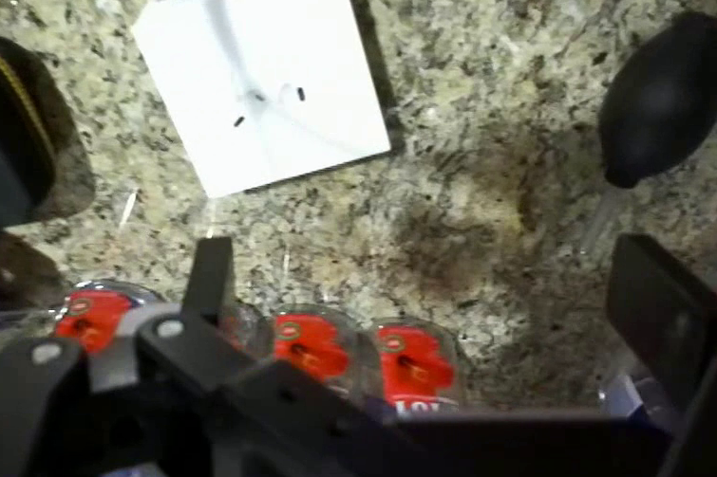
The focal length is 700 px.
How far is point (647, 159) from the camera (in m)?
0.35
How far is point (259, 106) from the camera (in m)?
0.34
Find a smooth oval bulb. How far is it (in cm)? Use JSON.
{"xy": [664, 100], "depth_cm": 33.5}
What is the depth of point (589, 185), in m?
0.42
